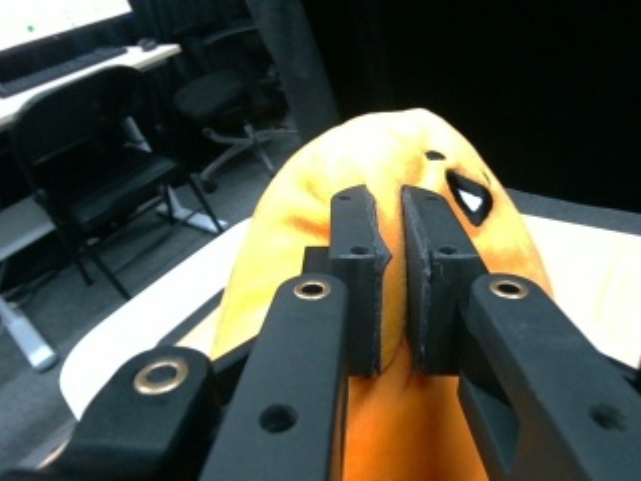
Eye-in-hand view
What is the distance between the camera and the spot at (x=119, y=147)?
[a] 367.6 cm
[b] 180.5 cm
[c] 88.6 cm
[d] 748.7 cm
[b]
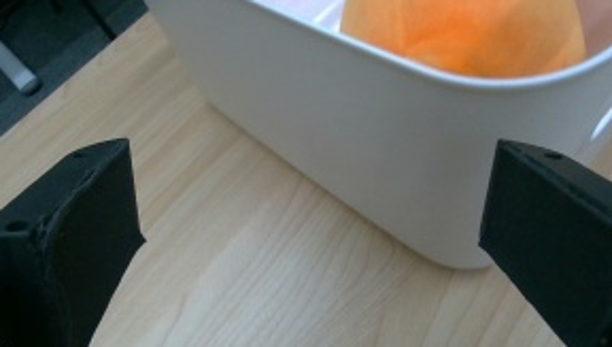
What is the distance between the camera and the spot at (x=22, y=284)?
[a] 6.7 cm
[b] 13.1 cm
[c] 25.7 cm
[a]
